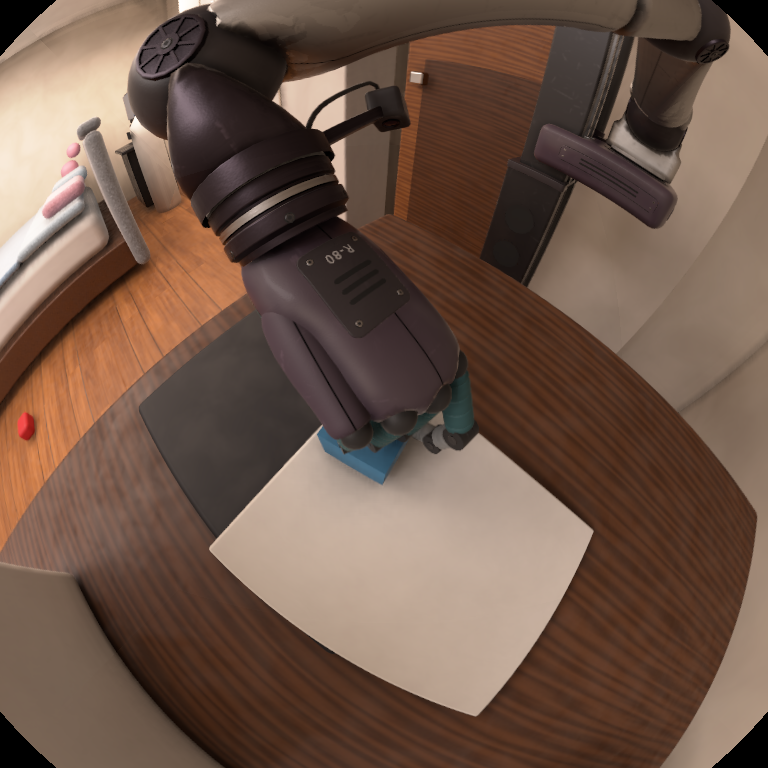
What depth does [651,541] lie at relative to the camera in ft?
0.76

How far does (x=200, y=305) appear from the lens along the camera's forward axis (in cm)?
141.0

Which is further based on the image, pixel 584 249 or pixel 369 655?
pixel 584 249

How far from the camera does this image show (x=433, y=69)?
567 mm

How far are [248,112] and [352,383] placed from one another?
0.11 meters

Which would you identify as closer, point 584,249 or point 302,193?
point 302,193

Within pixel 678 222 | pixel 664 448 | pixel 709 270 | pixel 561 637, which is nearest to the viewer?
pixel 561 637

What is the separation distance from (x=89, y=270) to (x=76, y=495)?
201.5cm

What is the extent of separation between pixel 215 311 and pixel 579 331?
5.152 feet

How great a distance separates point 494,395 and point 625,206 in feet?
1.32

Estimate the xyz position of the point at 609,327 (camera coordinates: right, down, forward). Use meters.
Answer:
(0.839, -0.210, 0.903)

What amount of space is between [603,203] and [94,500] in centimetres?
129.4

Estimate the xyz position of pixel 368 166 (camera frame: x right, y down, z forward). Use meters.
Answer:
(-0.068, -0.955, 1.099)

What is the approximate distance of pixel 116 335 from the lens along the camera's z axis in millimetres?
1290

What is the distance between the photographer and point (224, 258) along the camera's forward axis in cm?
162.1

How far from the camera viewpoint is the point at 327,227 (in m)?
0.12

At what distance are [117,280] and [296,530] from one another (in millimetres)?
2489

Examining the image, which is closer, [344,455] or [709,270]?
[344,455]

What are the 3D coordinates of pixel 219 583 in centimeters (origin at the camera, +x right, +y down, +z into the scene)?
(-14.9, 18.1, 20.6)

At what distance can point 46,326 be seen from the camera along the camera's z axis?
3.546 feet

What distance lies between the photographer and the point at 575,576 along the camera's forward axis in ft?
0.72

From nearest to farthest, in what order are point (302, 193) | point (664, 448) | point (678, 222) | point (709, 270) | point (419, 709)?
point (302, 193), point (419, 709), point (664, 448), point (678, 222), point (709, 270)

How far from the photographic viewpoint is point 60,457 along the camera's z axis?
894 millimetres
